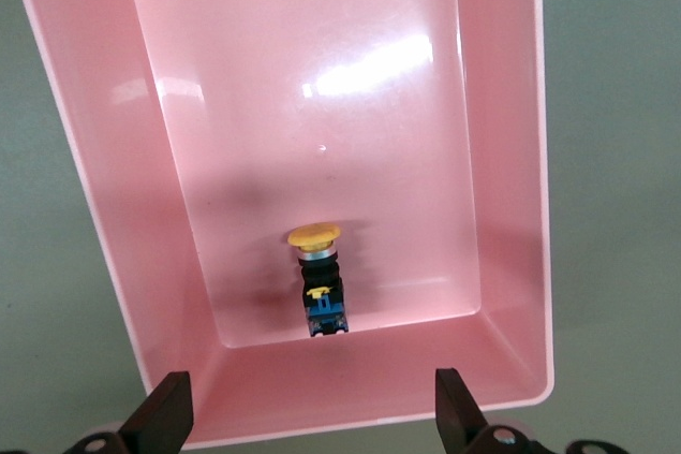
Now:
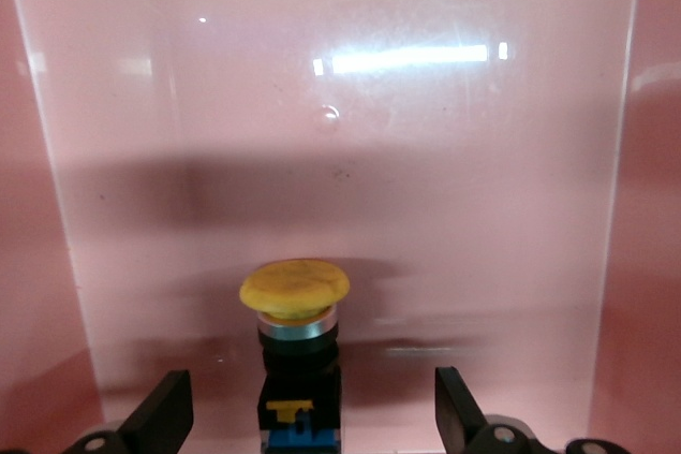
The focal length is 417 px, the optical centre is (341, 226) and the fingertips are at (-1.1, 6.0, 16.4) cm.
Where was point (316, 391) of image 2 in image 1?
[330, 284]
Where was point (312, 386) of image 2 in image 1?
[327, 283]
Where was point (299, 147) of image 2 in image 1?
[308, 166]
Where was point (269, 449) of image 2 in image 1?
[310, 317]
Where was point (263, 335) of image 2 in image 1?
[300, 260]
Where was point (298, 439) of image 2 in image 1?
[324, 309]
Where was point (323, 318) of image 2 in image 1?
[329, 248]
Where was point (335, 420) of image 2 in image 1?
[340, 299]
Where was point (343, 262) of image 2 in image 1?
[336, 222]
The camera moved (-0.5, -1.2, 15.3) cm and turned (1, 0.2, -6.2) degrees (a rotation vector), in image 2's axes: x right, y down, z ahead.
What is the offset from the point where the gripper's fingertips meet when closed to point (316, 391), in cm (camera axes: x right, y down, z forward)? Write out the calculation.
Match in image 1: (330, 284)
Lens distortion: small
With the camera's turn undone = (330, 284) rotated by (-1, -0.2, 6.2) degrees = (322, 290)
Disparity in y = 290 - 391 = -101 px
Pixels from centre = 290 - 226 = 64 px
Depth = (focal length * move down - pixels from centre * move ahead) / disparity = (417 * (-1.2) - 64 * 15.3) / (-101) = (-500.4 - 979.2) / (-101) = -1479.6 / (-101) = 14.6 cm
Right of the camera = (x - centre x) * depth / focal length = (316 - 341) * 14.6 / 417 = -0.9 cm
Down from the camera = (y - centre y) * depth / focal length = (391 - 226) * 14.6 / 417 = 5.8 cm
Offset = (right, down, depth) - fingertips = (-0.9, 5.8, 14.6) - (-1.1, 6.0, 16.4) = (0.2, -0.2, -1.8) cm
Between the fingers? yes
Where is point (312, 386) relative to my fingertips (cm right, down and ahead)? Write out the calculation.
Match in image 1: (327, 283)
Lens distortion: small
With the camera's turn undone = (327, 283) rotated by (-1, -0.2, 6.2) degrees = (319, 288)
Disparity in y = 288 - 386 = -98 px
Pixels from centre = 288 - 226 = 62 px
Depth = (focal length * move down - pixels from centre * move ahead) / disparity = (417 * (-1.2) - 62 * 15.3) / (-98) = (-500.4 - 948.6) / (-98) = -1449 / (-98) = 14.8 cm
Right of the camera = (x - centre x) * depth / focal length = (312 - 341) * 14.8 / 417 = -1.0 cm
Down from the camera = (y - centre y) * depth / focal length = (386 - 226) * 14.8 / 417 = 5.7 cm
Offset = (right, down, depth) - fingertips = (-1.0, 5.7, 14.8) - (-1.1, 6.0, 16.4) = (0.1, -0.3, -1.6) cm
Between the fingers? yes
